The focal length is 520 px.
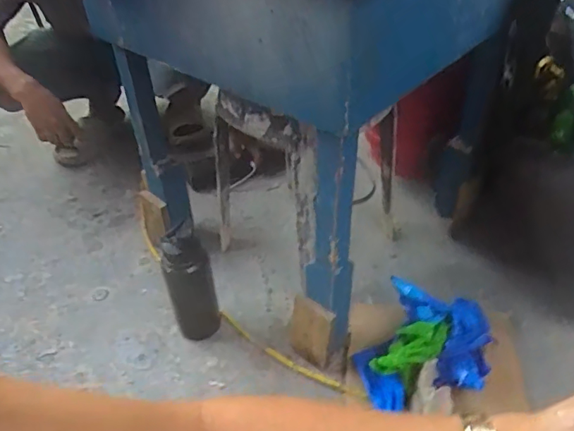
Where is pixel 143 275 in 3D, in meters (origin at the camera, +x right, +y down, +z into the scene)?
(-0.323, 0.135, 1.166)

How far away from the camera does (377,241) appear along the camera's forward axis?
3.974 feet

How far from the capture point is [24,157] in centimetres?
157.2

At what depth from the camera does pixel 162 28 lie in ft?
2.478

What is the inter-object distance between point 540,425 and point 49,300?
1055 mm

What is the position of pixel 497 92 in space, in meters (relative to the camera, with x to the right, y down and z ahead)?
(0.439, -0.256, 1.076)

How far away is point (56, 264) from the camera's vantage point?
1.230 m

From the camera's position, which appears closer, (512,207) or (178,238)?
(178,238)

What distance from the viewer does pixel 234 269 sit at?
1178mm

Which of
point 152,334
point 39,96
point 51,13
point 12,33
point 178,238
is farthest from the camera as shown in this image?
point 12,33

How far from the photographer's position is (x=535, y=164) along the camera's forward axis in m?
1.447

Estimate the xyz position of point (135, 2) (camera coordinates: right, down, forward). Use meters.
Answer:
(-0.230, -0.322, 0.784)

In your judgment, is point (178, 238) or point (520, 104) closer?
point (178, 238)

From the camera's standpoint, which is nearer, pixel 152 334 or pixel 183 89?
pixel 152 334

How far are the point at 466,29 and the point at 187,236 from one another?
0.562 m

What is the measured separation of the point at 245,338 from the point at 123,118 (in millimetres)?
1066

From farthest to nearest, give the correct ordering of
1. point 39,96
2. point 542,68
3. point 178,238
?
point 542,68
point 39,96
point 178,238

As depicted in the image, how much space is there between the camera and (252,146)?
1.375 meters

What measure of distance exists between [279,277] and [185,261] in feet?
0.949

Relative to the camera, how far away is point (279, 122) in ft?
2.791

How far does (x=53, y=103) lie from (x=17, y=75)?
0.094 m

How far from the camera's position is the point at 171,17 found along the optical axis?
29.05 inches

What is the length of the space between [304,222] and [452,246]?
375 millimetres
